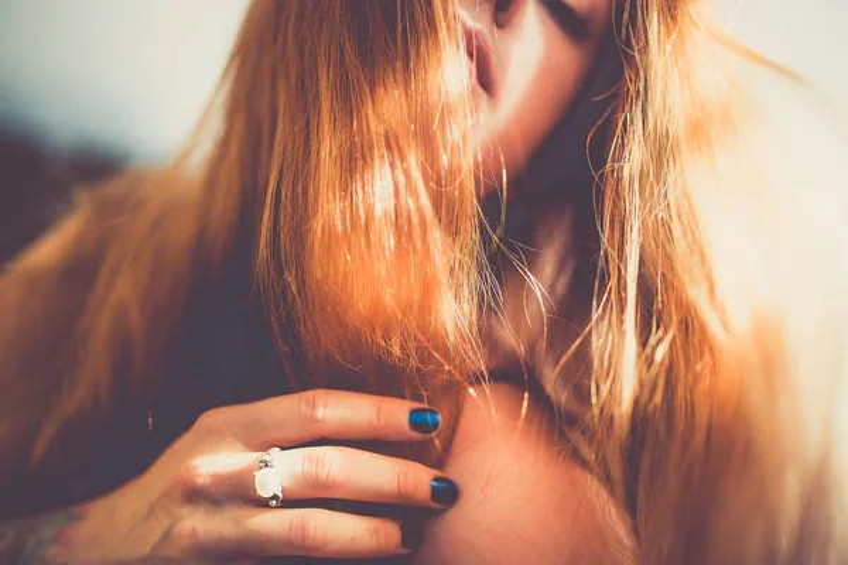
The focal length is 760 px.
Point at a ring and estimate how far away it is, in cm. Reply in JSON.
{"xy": [269, 479], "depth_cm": 24.9}
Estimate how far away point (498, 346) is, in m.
0.257
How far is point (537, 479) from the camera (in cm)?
25.3
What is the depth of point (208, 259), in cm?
27.5
